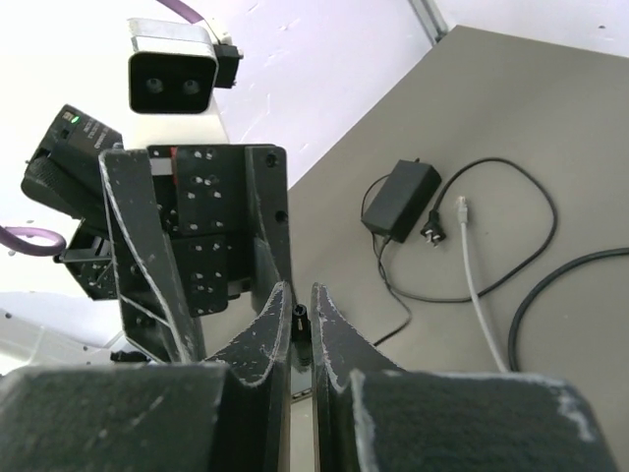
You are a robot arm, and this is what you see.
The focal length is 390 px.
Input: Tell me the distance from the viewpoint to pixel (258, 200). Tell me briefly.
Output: Somewhere near 211 millimetres.
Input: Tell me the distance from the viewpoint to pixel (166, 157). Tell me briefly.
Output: Somewhere near 204 millimetres.
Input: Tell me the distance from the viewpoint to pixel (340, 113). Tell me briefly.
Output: Somewhere near 783 millimetres.
